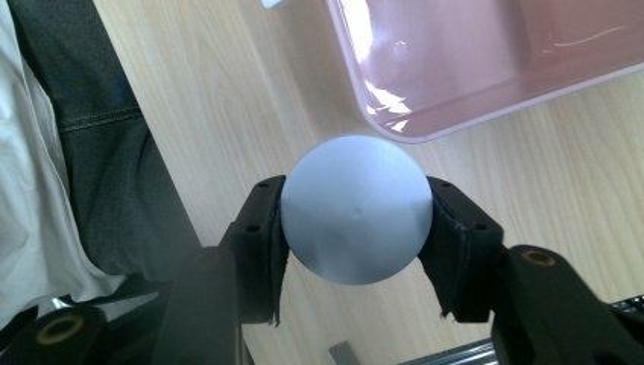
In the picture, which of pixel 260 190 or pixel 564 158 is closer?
pixel 260 190

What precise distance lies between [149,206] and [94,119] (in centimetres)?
10.6

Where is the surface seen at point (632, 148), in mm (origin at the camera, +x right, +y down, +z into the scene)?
(256, -28, 270)

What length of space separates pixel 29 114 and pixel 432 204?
362mm

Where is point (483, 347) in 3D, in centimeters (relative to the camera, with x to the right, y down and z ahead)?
(15.2, 15.4, 30.6)

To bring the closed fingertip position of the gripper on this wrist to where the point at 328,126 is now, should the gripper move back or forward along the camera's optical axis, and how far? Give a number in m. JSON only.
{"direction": "forward", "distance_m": 0.164}

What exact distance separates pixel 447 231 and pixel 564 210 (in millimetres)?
270

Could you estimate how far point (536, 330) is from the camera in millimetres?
53

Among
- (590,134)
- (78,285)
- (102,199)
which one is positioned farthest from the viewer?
(78,285)

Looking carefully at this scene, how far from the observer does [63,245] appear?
0.34 metres

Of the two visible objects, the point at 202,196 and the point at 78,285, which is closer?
the point at 202,196

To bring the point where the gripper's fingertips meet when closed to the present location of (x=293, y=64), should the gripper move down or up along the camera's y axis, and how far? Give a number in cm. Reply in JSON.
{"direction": "up", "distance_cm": 10.2}

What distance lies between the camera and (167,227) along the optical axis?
1.153 ft

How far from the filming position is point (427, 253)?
93 millimetres

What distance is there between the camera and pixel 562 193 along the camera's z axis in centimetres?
28.0

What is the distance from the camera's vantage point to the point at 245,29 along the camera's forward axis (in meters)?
0.27

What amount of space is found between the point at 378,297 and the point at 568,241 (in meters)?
0.17

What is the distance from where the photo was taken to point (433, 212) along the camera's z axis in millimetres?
89

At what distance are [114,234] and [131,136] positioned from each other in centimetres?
10.9

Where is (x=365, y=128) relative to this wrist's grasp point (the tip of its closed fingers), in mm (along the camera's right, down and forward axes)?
(28, -51, 163)

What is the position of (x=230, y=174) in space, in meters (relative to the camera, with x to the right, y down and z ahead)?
(-0.080, -0.007, 0.289)

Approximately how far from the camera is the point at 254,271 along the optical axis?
7.5cm

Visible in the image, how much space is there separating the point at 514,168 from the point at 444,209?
0.763ft

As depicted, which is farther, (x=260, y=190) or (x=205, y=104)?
(x=205, y=104)

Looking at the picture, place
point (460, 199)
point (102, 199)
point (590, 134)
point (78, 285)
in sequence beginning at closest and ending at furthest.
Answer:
point (460, 199) < point (590, 134) < point (102, 199) < point (78, 285)

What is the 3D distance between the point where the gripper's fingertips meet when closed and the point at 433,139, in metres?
0.19

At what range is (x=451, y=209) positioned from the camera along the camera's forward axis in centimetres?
8.2
